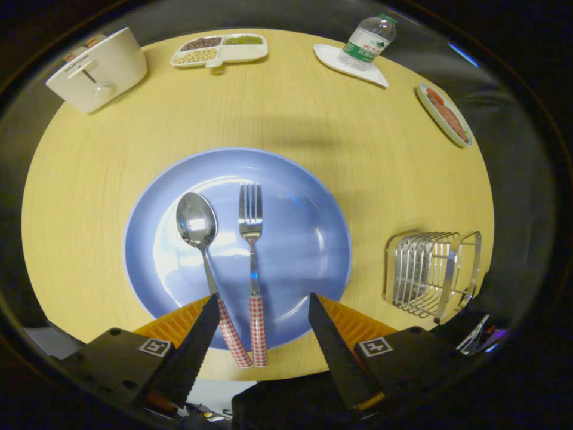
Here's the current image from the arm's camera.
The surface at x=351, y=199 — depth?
It's roughly 8.3in from the lens.
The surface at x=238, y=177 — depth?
It's roughly 6.9in from the lens.
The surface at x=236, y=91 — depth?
It's roughly 7.8in from the lens.
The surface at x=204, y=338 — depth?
It's roughly 3.6in from the lens.
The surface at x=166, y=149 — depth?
It's roughly 6.8in from the lens.
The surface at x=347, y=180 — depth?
It's roughly 8.4in from the lens.
